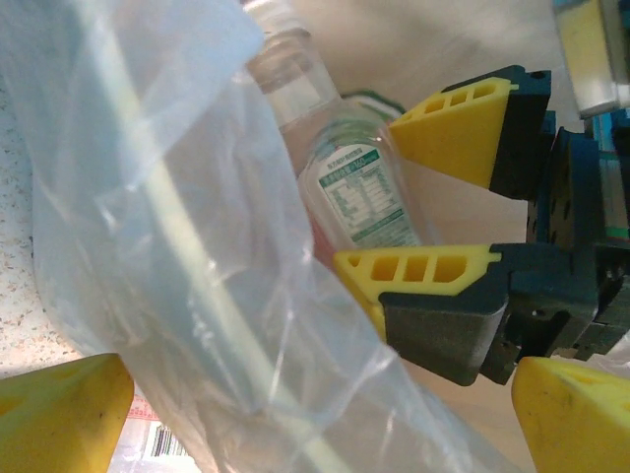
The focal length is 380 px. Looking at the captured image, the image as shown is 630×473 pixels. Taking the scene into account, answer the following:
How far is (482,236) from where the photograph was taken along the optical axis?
0.266 metres

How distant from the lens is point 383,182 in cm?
16.3

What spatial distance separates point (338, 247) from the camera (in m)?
0.168

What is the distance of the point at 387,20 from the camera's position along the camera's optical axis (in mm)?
245

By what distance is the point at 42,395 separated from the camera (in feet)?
0.228

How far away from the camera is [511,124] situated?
0.564 feet

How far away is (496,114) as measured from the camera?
171 mm

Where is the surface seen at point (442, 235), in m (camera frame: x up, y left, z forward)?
(0.001, -0.094, 0.283)

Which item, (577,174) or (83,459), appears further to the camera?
(577,174)

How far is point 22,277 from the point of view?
26.5 cm

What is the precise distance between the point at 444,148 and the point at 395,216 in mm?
54

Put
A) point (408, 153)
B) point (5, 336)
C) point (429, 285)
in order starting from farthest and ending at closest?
1. point (5, 336)
2. point (408, 153)
3. point (429, 285)

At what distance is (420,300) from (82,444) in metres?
0.092

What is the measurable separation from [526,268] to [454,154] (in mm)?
99

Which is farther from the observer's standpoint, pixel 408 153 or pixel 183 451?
pixel 183 451

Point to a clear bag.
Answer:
[148, 197]

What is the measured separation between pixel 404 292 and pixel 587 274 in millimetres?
50

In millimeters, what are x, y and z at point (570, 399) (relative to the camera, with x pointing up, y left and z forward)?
(-31, -49, 72)
